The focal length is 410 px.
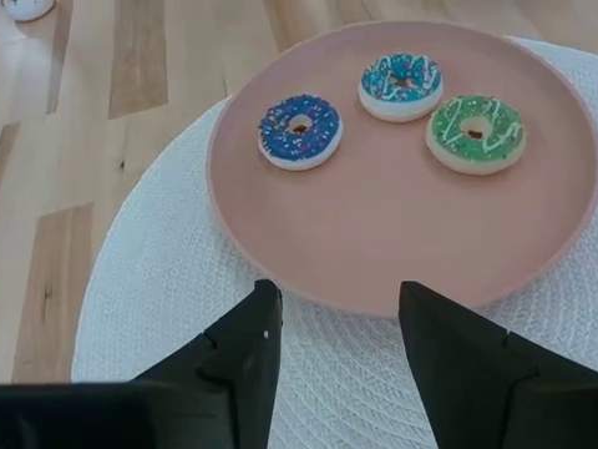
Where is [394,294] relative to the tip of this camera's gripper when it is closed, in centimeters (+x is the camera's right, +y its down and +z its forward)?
(3.3, 1.2, 7.4)

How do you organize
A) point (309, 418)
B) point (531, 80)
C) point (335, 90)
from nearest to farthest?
point (309, 418) < point (531, 80) < point (335, 90)

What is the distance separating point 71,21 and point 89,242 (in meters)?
0.26

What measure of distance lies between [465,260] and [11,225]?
270 millimetres

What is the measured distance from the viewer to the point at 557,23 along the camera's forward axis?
275 mm

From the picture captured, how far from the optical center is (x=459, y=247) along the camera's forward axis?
7.66 inches

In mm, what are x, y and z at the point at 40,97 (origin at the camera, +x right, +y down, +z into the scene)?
(-206, -101, 320)

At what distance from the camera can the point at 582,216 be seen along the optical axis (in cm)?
17.2

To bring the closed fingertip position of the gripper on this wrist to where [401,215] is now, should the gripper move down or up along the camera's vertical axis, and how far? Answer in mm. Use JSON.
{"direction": "up", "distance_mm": 25}

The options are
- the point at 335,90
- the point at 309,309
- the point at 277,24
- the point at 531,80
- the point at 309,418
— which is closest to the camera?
the point at 309,418

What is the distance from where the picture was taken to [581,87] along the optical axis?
0.787 feet

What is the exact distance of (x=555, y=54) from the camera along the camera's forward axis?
0.26 m

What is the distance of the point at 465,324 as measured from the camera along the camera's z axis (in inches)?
3.05

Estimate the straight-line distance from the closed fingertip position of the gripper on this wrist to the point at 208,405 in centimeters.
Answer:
6.4

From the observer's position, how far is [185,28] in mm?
340

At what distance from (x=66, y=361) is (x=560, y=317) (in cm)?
23.6

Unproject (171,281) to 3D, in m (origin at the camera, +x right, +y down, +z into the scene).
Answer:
(-0.068, 0.030, 0.214)

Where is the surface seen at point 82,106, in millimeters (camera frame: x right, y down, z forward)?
(-165, -90, 307)

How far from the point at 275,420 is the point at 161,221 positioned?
0.420ft

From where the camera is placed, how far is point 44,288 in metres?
0.23

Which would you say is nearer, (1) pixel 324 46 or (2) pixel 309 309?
(2) pixel 309 309

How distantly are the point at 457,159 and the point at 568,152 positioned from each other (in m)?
0.05

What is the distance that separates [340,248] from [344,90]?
0.11 meters

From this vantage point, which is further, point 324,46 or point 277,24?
point 277,24

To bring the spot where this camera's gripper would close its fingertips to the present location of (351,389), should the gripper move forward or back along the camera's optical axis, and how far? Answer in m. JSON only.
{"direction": "forward", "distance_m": 0.065}

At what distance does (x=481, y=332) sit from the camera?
0.241 ft

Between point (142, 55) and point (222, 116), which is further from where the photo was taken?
point (142, 55)
